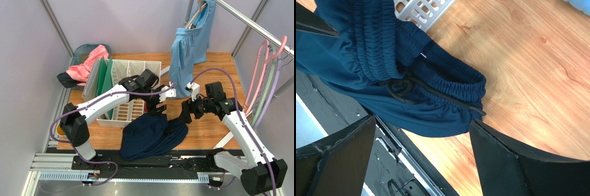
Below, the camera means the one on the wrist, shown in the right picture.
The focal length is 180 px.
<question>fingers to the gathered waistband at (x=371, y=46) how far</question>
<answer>approximately 10.3 cm</answer>
